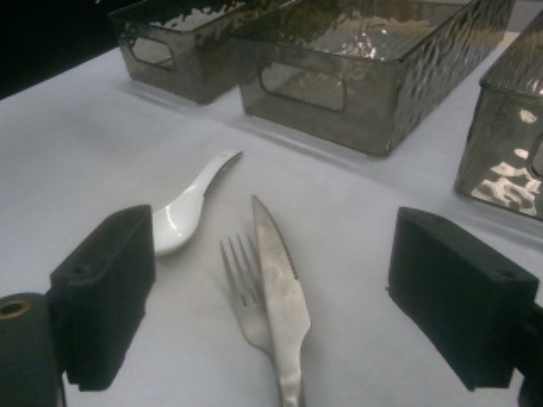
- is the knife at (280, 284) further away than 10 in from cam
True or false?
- False
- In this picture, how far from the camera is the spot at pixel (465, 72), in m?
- 0.355 m
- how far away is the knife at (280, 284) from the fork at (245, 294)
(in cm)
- 2.8 cm
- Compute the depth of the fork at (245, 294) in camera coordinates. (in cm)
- 21.3 cm
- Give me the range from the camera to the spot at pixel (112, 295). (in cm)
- 7.2 cm
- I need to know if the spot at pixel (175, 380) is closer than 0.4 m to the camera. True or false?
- True
